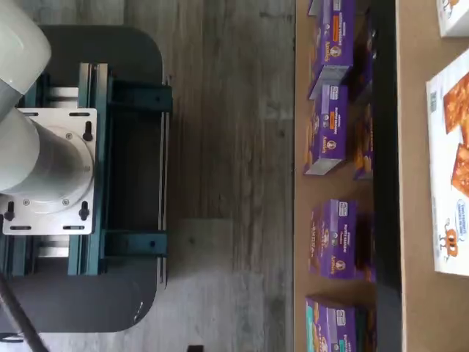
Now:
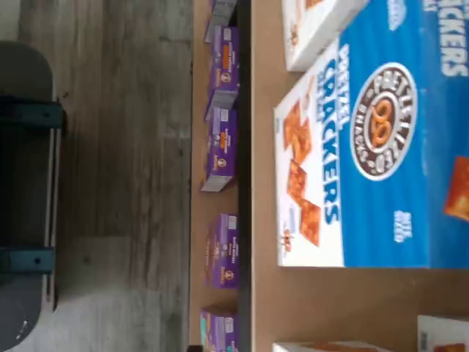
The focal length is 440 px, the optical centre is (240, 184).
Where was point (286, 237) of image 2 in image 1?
[450, 239]
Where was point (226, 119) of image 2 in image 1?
[335, 97]
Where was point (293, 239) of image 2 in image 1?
[462, 242]
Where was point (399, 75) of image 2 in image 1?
out of view
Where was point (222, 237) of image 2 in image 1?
[332, 225]
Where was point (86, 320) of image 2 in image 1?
[192, 300]
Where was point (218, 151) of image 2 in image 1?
[327, 132]
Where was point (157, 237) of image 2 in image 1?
[259, 220]
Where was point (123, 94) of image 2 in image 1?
[224, 76]
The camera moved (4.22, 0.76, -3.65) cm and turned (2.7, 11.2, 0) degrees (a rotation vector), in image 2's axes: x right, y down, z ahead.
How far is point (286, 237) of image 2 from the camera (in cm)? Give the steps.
In image 1: (450, 239)
Lens distortion: small
With the camera's turn undone = (450, 239) rotated by (-2.7, -11.2, 0) degrees = (353, 256)
Shift in x = 353 - 286 = 67 px
Pixels from centre = 353 - 240 = 113 px
Depth = (focal length · move right - pixels from centre · move ahead) / shift = (440 · 4.22 - 113 · (-3.65)) / 67 = (1856.8 - (-412.45)) / 67 = 2269.25 / 67 = 33.9 cm
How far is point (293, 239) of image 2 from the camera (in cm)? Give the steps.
In image 1: (462, 242)
Lens distortion: small
With the camera's turn undone = (462, 242) rotated by (-2.7, -11.2, 0) degrees = (364, 258)
Shift in x = 364 - 293 = 71 px
Pixels from centre = 364 - 240 = 124 px
Depth = (focal length · move right - pixels from centre · move ahead) / shift = (440 · 4.22 - 124 · (-3.65)) / 71 = (1856.8 - (-452.6)) / 71 = 2309.4 / 71 = 32.5 cm
